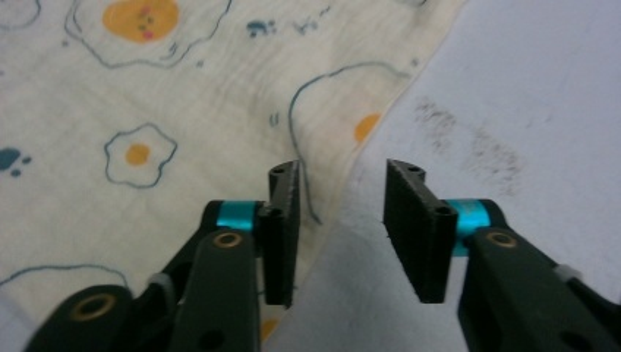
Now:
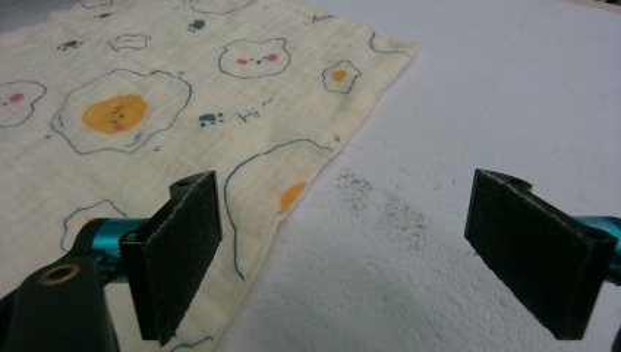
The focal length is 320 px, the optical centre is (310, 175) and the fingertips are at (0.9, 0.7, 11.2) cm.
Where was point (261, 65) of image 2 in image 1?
out of view
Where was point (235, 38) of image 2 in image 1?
out of view
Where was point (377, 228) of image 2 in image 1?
[464, 168]
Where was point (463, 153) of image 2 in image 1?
[560, 85]
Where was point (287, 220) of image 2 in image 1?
[362, 155]
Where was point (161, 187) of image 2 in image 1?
[211, 111]
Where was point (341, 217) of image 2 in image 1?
[423, 155]
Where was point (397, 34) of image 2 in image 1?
out of view
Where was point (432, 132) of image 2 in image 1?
[524, 59]
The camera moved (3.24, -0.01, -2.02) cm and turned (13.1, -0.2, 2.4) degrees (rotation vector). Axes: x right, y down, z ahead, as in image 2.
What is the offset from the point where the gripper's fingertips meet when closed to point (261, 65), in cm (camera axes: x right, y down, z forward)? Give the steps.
Match in image 1: out of view, so can't triangulate
Depth: about 22.5 cm
Right of the camera = (x - centre x) * depth / focal length = (261 - 310) * 22.5 / 320 = -3.4 cm
Down from the camera = (y - centre y) * depth / focal length = (65 - 175) * 22.5 / 320 = -7.7 cm
From the fingertips = (right, down, depth) - fingertips = (-3.4, -7.7, 22.5) - (0.9, 0.7, 11.2) = (-4.3, -8.4, 11.3) cm
Would closing now pinch that exact spot? no
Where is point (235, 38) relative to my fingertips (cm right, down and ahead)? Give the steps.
Match in image 1: out of view, so can't triangulate
Depth: about 24.8 cm
Right of the camera = (x - centre x) * depth / focal length = (235 - 310) * 24.8 / 320 = -5.8 cm
Down from the camera = (y - centre y) * depth / focal length = (38 - 175) * 24.8 / 320 = -10.6 cm
From the fingertips = (right, down, depth) - fingertips = (-5.8, -10.6, 24.8) - (0.9, 0.7, 11.2) = (-6.7, -11.3, 13.6) cm
Would closing now pinch that exact spot? no
